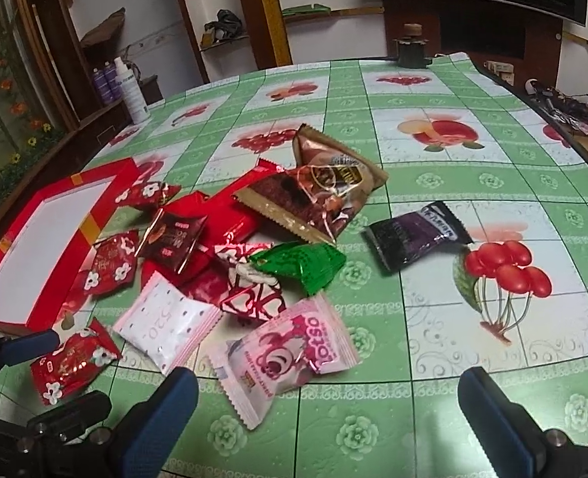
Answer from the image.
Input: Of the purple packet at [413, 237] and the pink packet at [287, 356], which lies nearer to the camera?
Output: the pink packet
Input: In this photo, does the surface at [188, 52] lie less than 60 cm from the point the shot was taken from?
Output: no
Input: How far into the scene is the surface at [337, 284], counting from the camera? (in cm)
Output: 19.4 cm
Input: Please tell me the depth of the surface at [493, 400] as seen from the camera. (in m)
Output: 0.071 m
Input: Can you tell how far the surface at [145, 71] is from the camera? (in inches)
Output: 59.4 in
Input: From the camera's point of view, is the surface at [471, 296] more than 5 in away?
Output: yes
